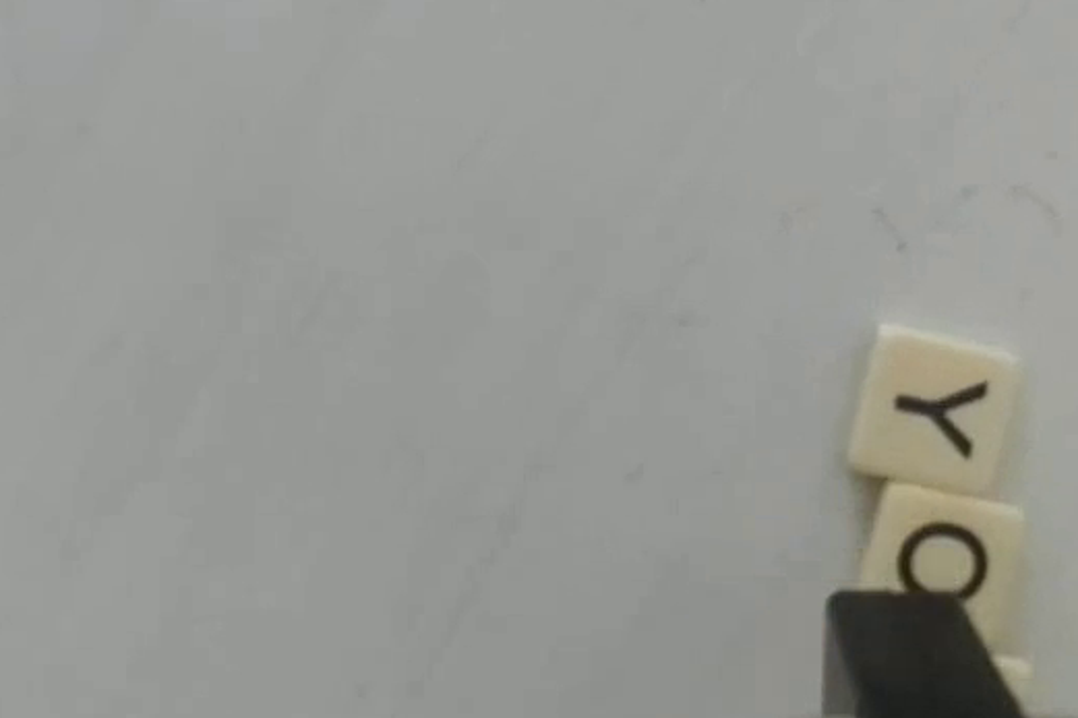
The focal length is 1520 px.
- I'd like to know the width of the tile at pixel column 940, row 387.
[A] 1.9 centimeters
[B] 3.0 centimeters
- [A]
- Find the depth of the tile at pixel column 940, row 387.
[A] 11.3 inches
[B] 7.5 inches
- [B]
